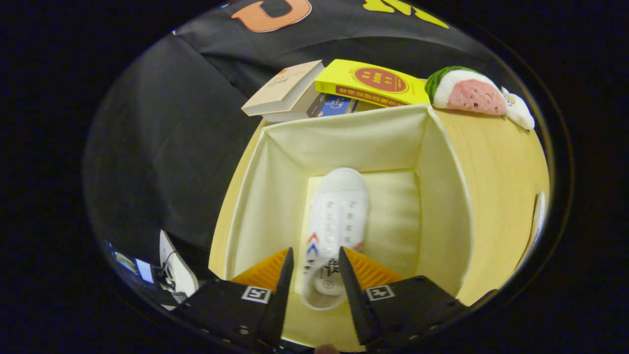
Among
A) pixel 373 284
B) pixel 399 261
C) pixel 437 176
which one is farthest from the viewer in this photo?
pixel 399 261

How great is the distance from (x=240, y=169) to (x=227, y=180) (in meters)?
0.443

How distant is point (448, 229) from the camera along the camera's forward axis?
3.99 inches

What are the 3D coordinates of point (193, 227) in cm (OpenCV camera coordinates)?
(-69.0, 30.1, 62.1)

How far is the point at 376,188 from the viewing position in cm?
25.3

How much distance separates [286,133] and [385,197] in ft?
0.606

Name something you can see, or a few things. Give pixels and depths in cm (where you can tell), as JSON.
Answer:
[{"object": "open storage box", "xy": [444, 196], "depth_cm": 11.8}, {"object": "watermelon-shaped plush toy", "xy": [467, 91]}, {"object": "white shoe", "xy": [339, 211]}, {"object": "pale wooden bench", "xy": [496, 167]}]

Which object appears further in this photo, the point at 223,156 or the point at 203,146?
the point at 223,156

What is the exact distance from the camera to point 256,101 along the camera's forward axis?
0.355 m

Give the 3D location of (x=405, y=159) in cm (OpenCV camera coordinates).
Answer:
(12.9, -3.6, 21.1)

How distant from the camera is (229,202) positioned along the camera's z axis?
38.3cm

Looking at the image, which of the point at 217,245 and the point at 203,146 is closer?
the point at 217,245

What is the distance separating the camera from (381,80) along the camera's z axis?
0.926 feet

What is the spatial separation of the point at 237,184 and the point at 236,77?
714mm

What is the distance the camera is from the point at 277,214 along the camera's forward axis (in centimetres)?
20.4

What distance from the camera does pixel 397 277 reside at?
74mm

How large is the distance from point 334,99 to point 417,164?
27.8 cm

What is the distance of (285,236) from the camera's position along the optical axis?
0.700ft
